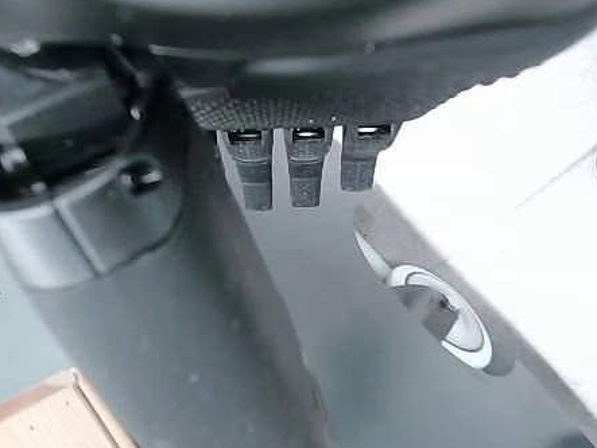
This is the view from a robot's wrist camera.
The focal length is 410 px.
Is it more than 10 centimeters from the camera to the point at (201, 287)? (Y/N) N
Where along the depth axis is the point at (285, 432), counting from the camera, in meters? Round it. 0.08 meters
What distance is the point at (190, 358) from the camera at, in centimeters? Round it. 6 centimeters
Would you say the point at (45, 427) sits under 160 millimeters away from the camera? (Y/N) N
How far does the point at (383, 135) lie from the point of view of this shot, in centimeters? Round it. 13 centimeters
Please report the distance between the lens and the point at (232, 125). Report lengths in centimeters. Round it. 9 centimeters
